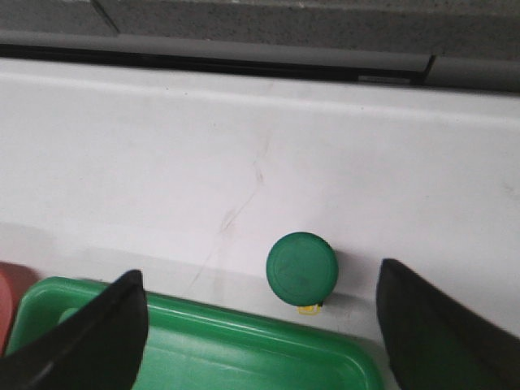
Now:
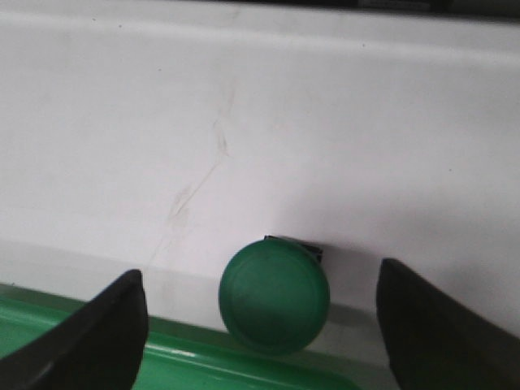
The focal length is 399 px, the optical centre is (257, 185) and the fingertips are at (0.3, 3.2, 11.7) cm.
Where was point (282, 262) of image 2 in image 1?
[307, 245]
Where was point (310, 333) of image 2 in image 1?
[325, 292]
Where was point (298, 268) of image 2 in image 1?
[318, 249]
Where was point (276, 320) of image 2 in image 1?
[304, 282]
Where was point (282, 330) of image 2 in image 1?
[307, 288]
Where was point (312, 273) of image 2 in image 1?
[327, 253]
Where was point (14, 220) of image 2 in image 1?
[103, 233]
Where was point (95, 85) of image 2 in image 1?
[167, 135]
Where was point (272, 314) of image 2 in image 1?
[301, 278]
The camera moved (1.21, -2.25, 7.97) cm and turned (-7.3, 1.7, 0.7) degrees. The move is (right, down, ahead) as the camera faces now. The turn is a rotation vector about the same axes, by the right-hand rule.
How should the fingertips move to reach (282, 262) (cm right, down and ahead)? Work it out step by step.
Match in image 1: (307, 245)
Lens distortion: small
Corrected for the turn = (307, 245) rotated by (7.3, -1.7, -0.7) degrees = (295, 193)
Parallax in y = 193 - 262 = -69 px
Pixels from centre = 193 - 185 = 8 px
Depth = (focal length × move down - pixels from centre × move ahead) / parallax = (399 × (-2.25) - 8 × 7.97) / (-69) = (-897.75 - 63.76) / (-69) = -961.51 / (-69) = 13.9 cm
Right of the camera = (x - centre x) × depth / focal length = (282 - 257) × 13.9 / 399 = 0.9 cm
Down from the camera = (y - centre y) × depth / focal length = (262 - 185) × 13.9 / 399 = 2.7 cm
From the fingertips = (right, down, depth) - fingertips = (0.9, 2.7, 13.9) - (0.3, 3.2, 11.7) = (0.6, -0.5, 2.2) cm
Between the fingers? no
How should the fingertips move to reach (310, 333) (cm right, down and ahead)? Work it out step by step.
Match in image 1: (325, 292)
Lens distortion: small
Corrected for the turn = (325, 292) rotated by (7.3, -1.7, -0.7) degrees = (312, 238)
Parallax in y = 238 - 333 = -95 px
Pixels from centre = 238 - 185 = 53 px
Depth = (focal length × move down - pixels from centre × move ahead) / parallax = (399 × (-2.25) - 53 × 7.97) / (-95) = (-897.75 - 422.41) / (-95) = -1320.16 / (-95) = 13.9 cm
Right of the camera = (x - centre x) × depth / focal length = (310 - 257) × 13.9 / 399 = 1.8 cm
Down from the camera = (y - centre y) × depth / focal length = (333 - 185) × 13.9 / 399 = 5.2 cm
From the fingertips = (right, down, depth) - fingertips = (1.8, 5.2, 13.9) - (0.3, 3.2, 11.7) = (1.5, 2.0, 2.2) cm
Between the fingers? no
